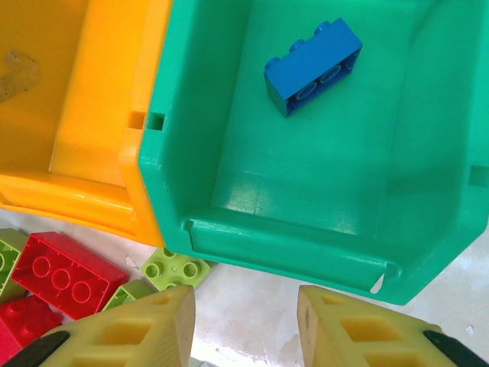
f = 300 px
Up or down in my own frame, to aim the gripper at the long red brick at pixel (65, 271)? Down.
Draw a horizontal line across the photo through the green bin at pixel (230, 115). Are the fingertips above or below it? Below.
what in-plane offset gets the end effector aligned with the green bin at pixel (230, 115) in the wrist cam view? Left 0.009 metres, up 0.031 metres.
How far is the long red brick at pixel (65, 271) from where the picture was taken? Roughly 0.182 metres.
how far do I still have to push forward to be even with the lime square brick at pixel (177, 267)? Roughly 0.066 metres.
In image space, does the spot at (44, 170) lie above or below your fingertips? Above.
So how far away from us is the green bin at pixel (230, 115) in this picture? Roughly 0.188 metres.
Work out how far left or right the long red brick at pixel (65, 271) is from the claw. Left 0.110 metres.
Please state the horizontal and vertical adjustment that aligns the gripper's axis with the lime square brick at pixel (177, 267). Left 0.039 metres, down 0.044 metres.
